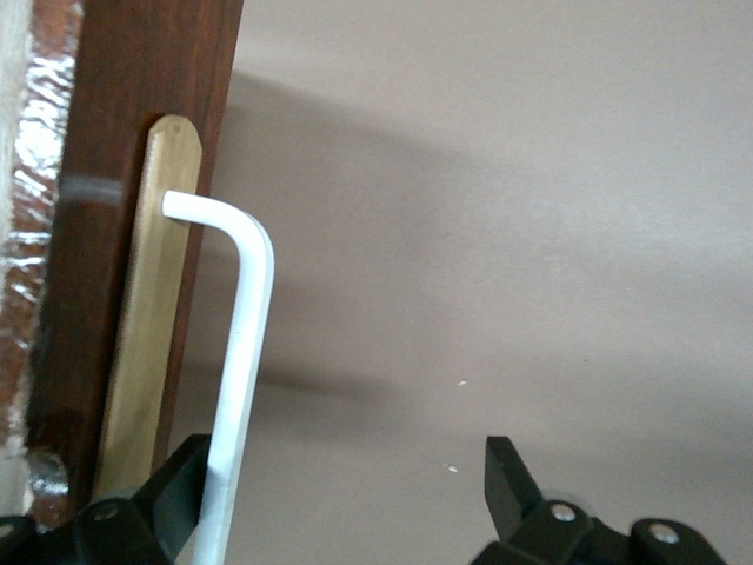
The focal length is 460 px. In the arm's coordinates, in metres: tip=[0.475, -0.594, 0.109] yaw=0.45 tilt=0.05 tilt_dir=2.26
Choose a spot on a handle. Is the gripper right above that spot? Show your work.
Handle: at (241, 353)
Where the gripper would land: (366, 381)
Offset right in the image ≈ -0.027 m
Offset up in the image ≈ 0.046 m
Image right, in the arm's axes = (cos(yaw), sin(yaw)) = (cos(0.45), sin(0.45)) = (0.900, 0.435)
Image up, in the arm's axes = (-sin(yaw), cos(yaw)) = (-0.435, 0.900)
Move = offset right × image right + offset up × image up = -0.027 × (0.900, 0.435) + 0.046 × (-0.435, 0.900) = (-0.044, 0.030) m
Goal = tip + move = (0.475, -0.594) + (-0.044, 0.030) = (0.431, -0.564) m
Length of the move = √((-0.044)² + 0.030²) = 0.053 m
Lined up (within 0.02 m)? 0.053 ≥ 0.02, so no
